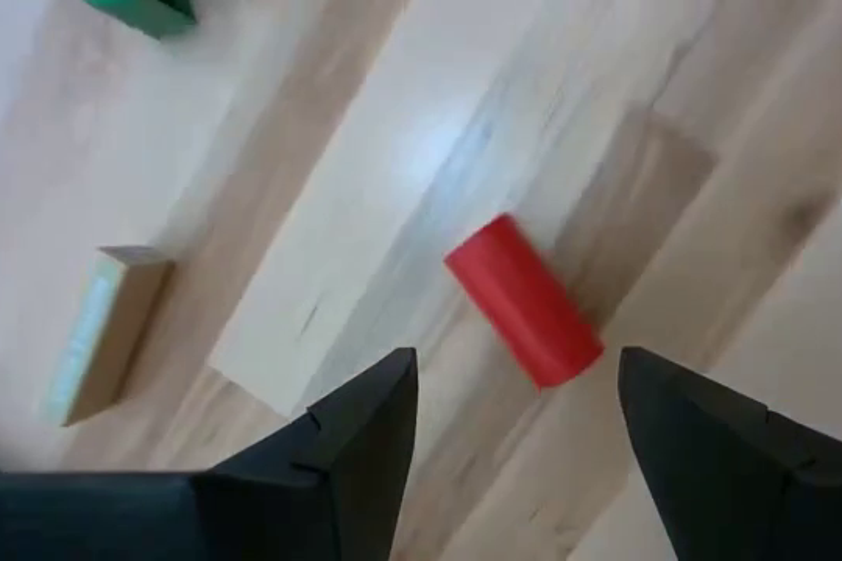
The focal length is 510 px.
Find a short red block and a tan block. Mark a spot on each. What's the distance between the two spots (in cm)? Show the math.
Short red block: pixel (523, 299), depth ≈ 17.2 cm
Tan block: pixel (106, 331), depth ≈ 20.2 cm
Gap across the image ≈ 16.6 cm
Depth gap = 20.2 - 17.2 = 3.0 cm
Distance = √(gap across the image² + depth gap²) = √(16.6² + 3.0²) = 16.9 cm
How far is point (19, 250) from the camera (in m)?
0.22
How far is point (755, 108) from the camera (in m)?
0.18
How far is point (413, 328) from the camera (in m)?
0.20
